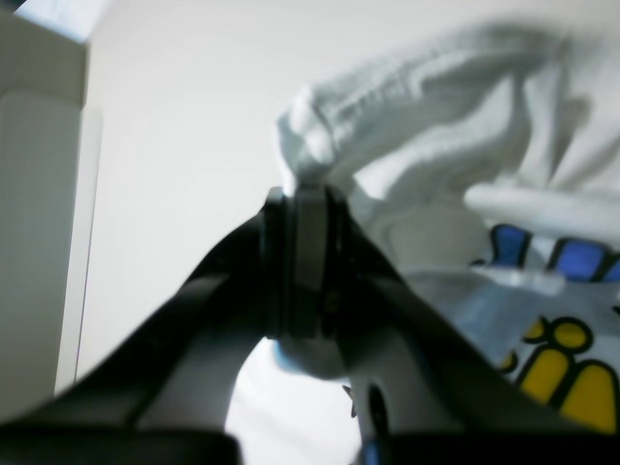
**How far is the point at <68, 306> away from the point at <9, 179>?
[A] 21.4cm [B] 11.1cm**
A

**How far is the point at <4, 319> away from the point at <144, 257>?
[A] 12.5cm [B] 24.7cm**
B

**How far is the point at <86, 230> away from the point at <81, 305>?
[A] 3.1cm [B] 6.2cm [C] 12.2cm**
C

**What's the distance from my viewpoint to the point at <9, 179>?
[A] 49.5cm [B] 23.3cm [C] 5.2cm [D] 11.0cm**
A

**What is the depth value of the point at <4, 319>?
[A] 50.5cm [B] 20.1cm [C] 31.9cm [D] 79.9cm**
A

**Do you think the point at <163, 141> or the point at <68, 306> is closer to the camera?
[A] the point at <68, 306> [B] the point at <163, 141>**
B

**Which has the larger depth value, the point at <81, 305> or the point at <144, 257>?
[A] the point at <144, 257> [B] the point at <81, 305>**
B

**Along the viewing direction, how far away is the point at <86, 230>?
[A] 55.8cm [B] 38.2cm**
A

